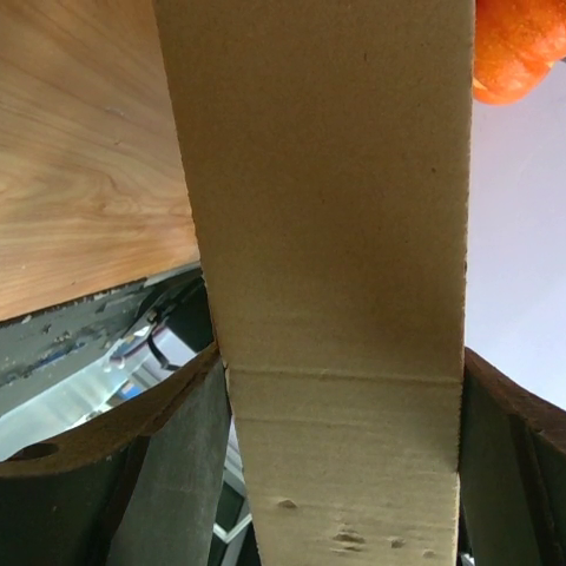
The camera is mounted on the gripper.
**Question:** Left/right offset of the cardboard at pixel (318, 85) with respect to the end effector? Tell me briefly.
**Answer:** That's 4 mm left.

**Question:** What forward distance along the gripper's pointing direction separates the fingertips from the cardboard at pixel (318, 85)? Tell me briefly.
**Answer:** About 6 mm, forward only.

